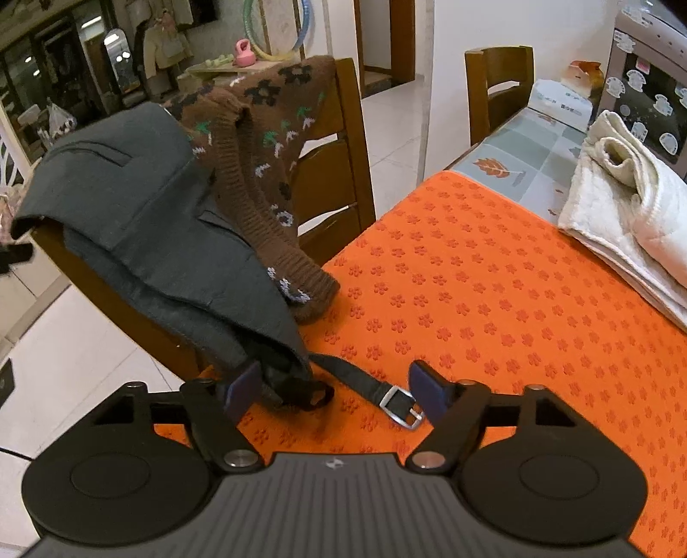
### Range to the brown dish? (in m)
brown dish not found

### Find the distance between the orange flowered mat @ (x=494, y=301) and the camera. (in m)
0.240

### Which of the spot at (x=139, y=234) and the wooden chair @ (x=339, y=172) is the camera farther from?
wooden chair @ (x=339, y=172)

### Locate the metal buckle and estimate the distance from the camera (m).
(x=402, y=406), 0.189 m

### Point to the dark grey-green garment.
(x=142, y=223)

